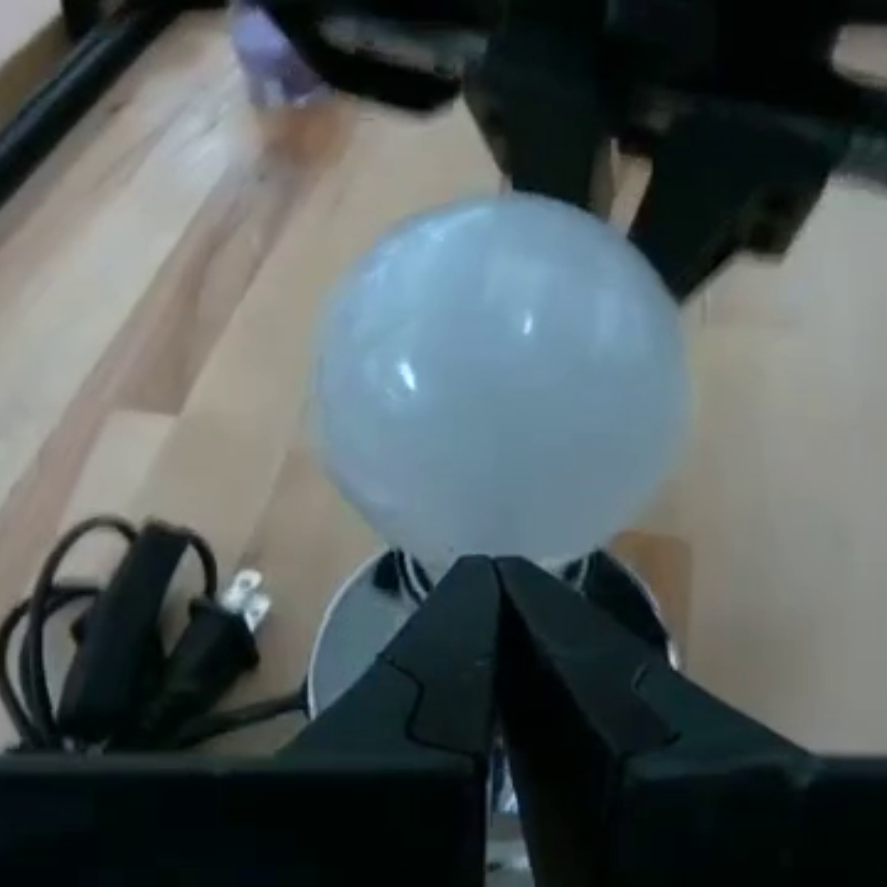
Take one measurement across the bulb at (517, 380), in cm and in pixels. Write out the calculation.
Real size ≈ 6.0 cm
Opposite edges: (314, 394), (683, 370)
Size in the image = √((683 - 314)² + (394 - 370)²) = 370 px
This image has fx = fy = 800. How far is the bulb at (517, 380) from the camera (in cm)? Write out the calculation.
Distance = focal length · real size / size in the image = 800 · 6.0 / 370 = 13.0 cm
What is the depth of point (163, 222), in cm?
37.1
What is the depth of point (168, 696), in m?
0.217
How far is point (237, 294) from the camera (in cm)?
33.4
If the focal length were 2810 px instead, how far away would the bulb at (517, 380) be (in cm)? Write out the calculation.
Distance = focal length · real size / size in the image = 2810 · 6.0 / 370 = 45.6 cm
